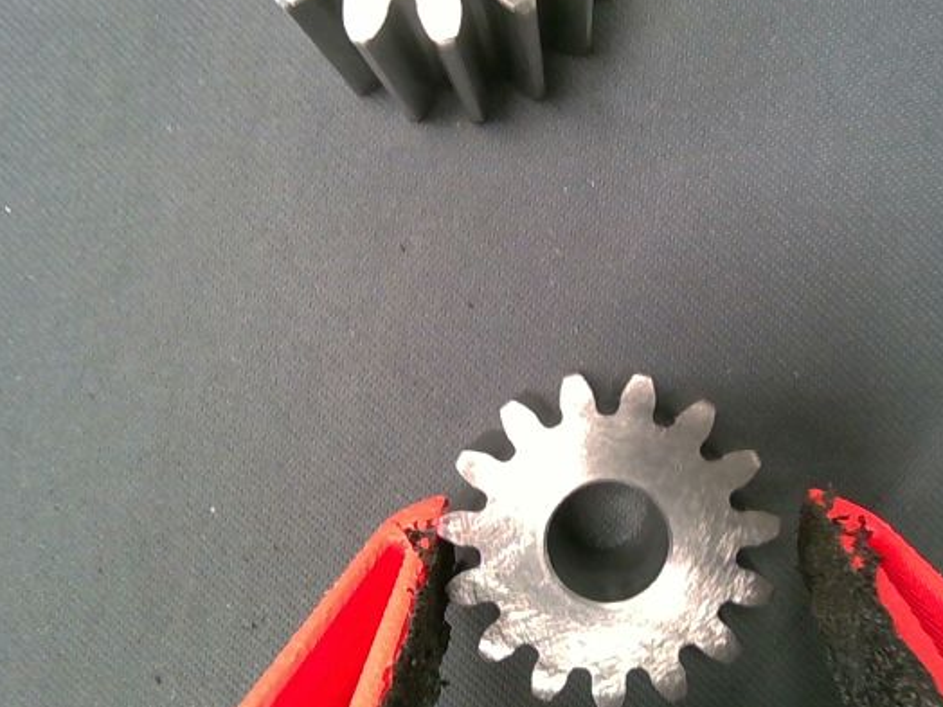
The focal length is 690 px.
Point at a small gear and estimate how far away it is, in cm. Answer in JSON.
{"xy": [600, 634], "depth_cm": 8.4}
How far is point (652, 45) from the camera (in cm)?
10.3
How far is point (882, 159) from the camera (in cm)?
10.2
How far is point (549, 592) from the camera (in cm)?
8.4
